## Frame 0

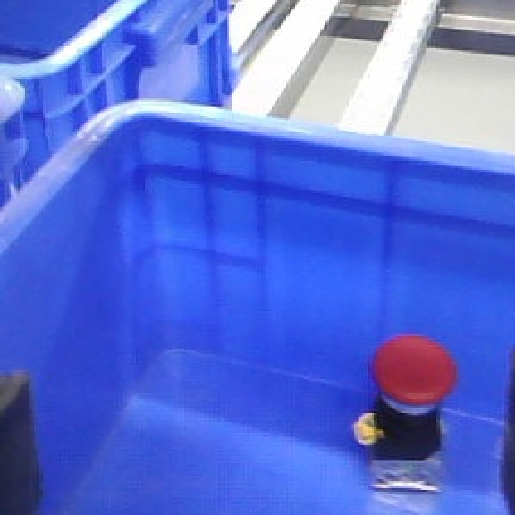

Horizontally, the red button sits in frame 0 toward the right.
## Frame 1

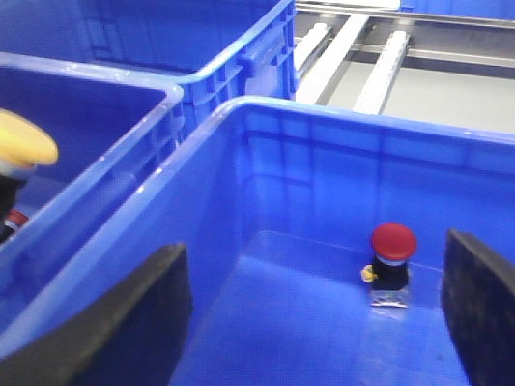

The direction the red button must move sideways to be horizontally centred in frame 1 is left.
